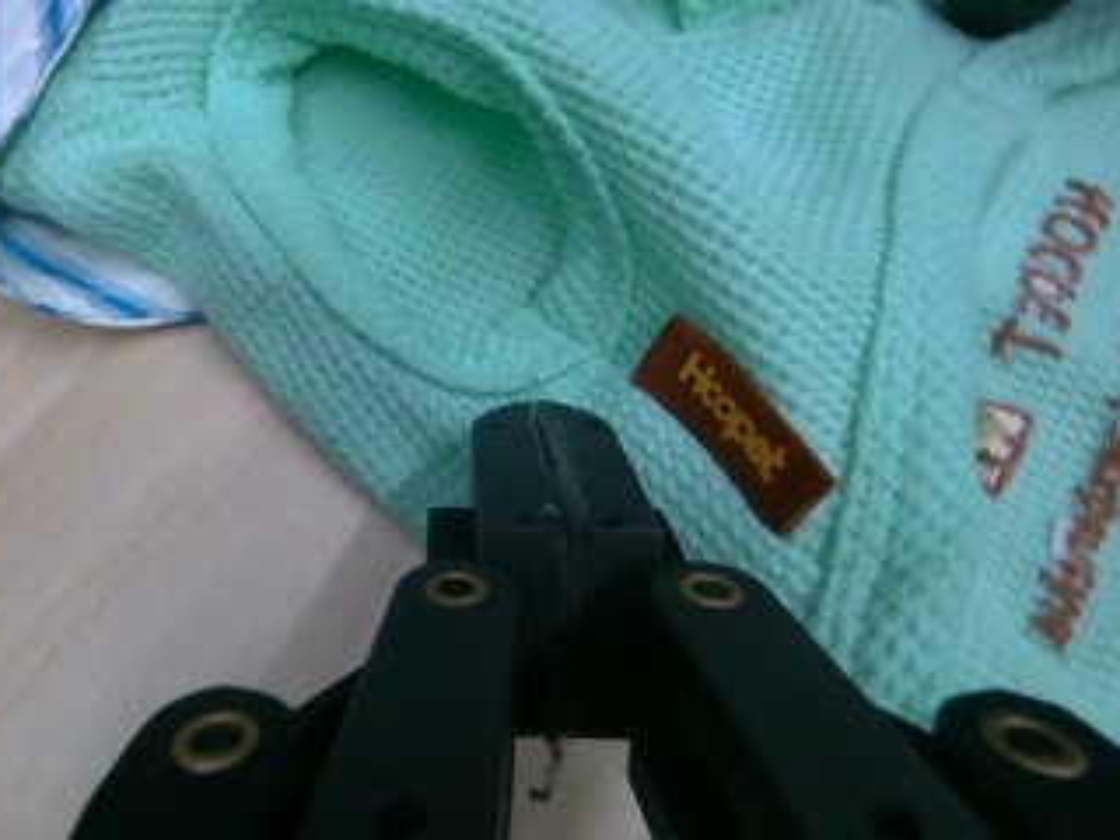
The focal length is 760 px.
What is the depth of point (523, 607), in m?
0.08
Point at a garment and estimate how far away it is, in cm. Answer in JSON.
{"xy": [439, 187], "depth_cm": 12.0}
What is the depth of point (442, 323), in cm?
10.6
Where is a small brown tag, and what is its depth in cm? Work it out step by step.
Pixel: (687, 376)
Edges: (656, 341), (810, 509)
Span in pixels = √((810 - 656)² + (509 - 341)²) = 228 px
Actual span ≈ 3.1 cm
Distance from the camera = focal length × actual span / span in pixels = 760 × 3.1 / 228 = 10.3 cm
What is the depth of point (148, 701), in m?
0.10
